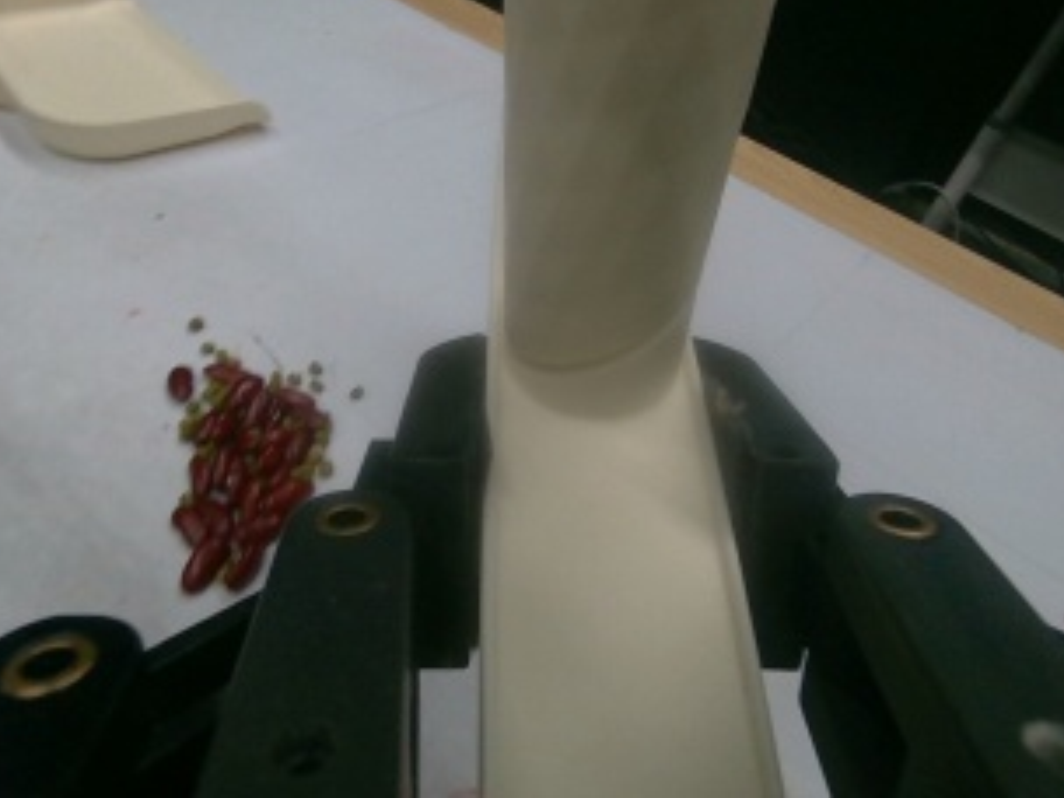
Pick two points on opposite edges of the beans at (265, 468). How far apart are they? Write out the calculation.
True size ≈ 4.2 cm
Endpoints: (189, 471), (329, 467)
Size in the image = √((329 − 189)² + (471 − 467)²) = 140 px
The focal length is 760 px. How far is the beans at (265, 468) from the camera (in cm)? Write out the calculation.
Distance from the camera = focal length × true size / size in the image = 760 × 4.2 / 140 = 22.8 cm
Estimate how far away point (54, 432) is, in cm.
23.9
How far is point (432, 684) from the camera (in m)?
0.203
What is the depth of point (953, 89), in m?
1.492
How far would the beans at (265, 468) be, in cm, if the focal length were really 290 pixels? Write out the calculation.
Distance from the camera = focal length × true size / size in the image = 290 × 4.2 / 140 = 8.7 cm
